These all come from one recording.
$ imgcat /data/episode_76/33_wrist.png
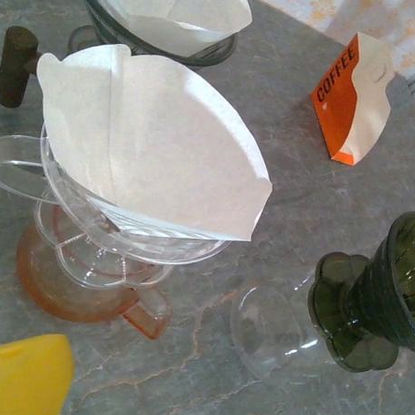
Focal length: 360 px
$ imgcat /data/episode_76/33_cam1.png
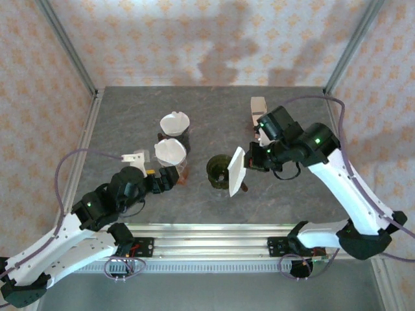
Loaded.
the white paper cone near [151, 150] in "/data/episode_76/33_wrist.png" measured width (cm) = 10.4
